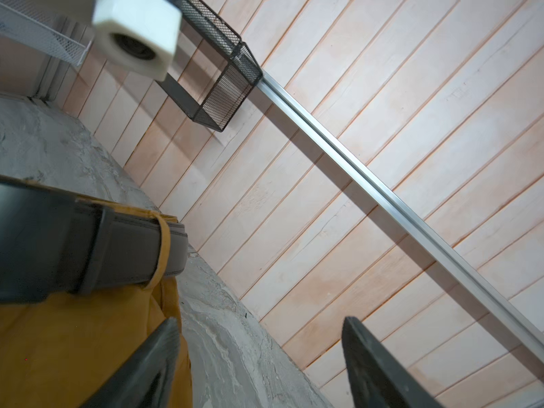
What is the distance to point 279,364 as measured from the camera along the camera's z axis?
0.470 meters

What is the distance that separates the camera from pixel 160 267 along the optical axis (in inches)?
6.02

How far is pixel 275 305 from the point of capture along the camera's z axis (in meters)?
0.519

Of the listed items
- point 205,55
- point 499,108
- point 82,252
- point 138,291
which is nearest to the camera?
point 82,252

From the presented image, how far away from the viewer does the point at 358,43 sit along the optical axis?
0.428m

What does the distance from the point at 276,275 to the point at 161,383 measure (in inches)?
17.60

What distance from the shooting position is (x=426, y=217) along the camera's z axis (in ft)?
1.427

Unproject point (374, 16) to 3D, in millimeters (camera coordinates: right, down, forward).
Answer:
(186, -317, 418)

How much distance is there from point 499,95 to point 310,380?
24.26 inches

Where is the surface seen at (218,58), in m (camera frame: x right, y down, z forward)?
(-0.117, -0.294, 0.486)

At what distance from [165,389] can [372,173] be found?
41.5cm

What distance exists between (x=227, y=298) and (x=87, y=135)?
527mm

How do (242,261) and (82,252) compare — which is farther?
(242,261)

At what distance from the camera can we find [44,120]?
50.0 centimetres

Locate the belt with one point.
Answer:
(55, 243)

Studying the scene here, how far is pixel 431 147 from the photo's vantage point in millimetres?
424

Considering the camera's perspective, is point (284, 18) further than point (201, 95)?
No

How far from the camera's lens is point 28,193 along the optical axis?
84 mm
